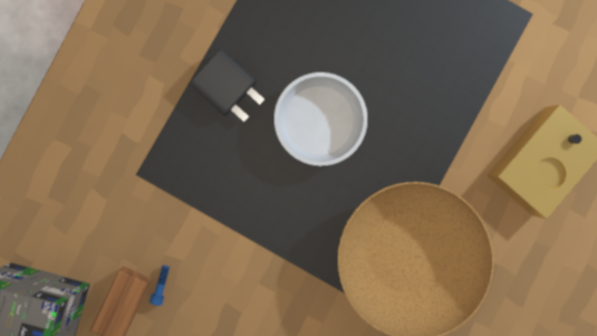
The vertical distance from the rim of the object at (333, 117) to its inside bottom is 2.4 cm.
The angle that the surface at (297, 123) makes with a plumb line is 90 degrees.
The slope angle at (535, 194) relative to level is 0 degrees.
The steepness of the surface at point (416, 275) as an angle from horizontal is 0 degrees.
